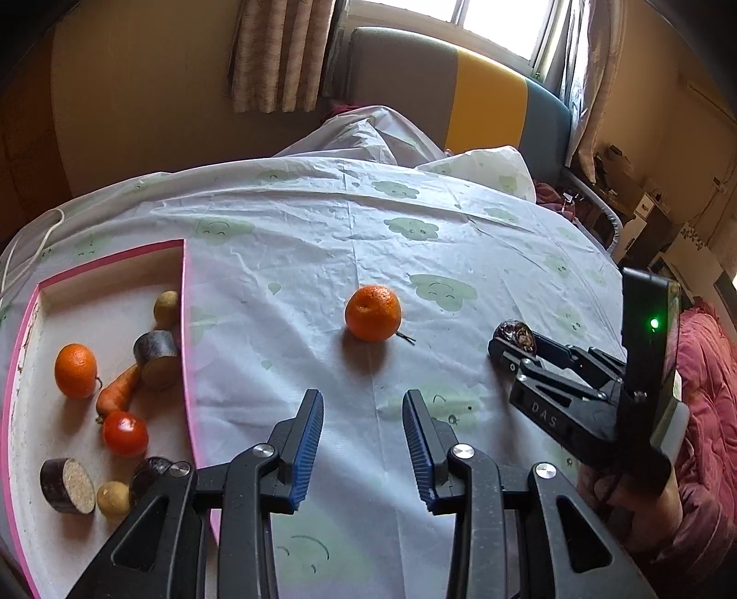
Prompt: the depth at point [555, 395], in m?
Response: 0.136 metres

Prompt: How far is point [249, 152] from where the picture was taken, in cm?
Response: 94.0 centimetres

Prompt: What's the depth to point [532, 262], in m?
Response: 0.330 metres

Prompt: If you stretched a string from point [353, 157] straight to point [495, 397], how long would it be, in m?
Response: 0.507 metres

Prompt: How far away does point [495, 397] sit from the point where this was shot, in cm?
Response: 19.6 centimetres

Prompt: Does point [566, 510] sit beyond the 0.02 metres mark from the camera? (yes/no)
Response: yes

